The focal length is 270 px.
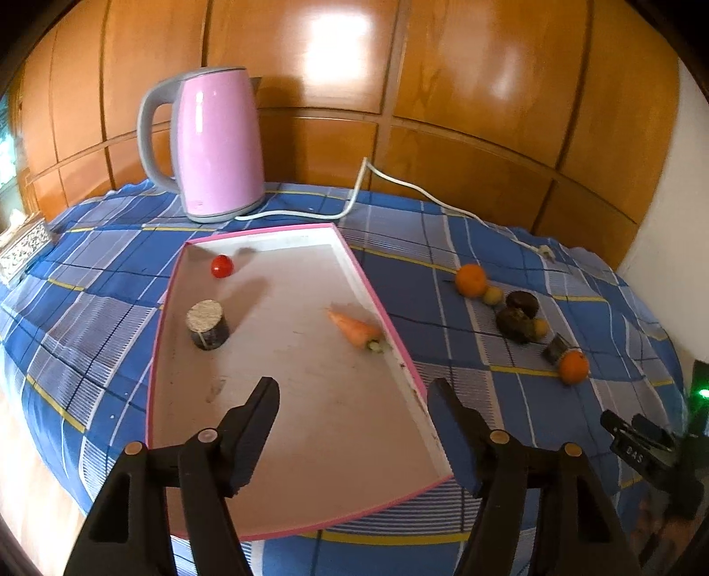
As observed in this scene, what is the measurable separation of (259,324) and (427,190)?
0.436m

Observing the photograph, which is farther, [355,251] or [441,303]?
[355,251]

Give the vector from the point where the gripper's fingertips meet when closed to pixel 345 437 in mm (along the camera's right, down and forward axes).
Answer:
(-4, 55, 43)

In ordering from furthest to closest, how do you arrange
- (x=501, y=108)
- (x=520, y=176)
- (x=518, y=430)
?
(x=520, y=176), (x=501, y=108), (x=518, y=430)

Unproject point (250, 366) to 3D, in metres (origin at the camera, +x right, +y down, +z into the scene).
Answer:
(-0.081, 0.046, 0.205)

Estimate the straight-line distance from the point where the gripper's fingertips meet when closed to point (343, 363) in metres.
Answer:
0.089

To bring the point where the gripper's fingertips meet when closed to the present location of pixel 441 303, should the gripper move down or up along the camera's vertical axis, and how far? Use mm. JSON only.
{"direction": "up", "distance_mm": 40}

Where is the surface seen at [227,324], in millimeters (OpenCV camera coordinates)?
(-113, 15, 231)

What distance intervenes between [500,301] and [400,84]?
40.8cm

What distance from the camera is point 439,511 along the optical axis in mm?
138

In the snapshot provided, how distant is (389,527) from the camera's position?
0.131m

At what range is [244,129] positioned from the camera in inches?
12.05

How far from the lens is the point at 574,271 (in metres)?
0.428

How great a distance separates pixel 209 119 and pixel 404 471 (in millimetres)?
445

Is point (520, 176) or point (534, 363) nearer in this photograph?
point (534, 363)

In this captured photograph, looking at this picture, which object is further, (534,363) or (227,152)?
(227,152)

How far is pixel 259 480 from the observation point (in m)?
0.143

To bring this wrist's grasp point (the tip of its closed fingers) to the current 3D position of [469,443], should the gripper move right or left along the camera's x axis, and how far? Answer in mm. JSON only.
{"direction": "right", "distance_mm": 35}

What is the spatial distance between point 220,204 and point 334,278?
0.733ft

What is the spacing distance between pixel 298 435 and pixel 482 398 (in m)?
0.158

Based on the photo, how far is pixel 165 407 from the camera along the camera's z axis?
158 mm

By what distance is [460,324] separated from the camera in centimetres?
28.0

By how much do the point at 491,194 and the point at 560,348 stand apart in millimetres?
380

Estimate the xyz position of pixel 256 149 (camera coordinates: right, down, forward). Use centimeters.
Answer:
(-14.6, -24.4, 34.8)

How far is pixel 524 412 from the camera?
20.2 cm

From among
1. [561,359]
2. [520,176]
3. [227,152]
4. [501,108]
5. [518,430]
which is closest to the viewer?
[518,430]

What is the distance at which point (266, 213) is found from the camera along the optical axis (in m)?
0.375
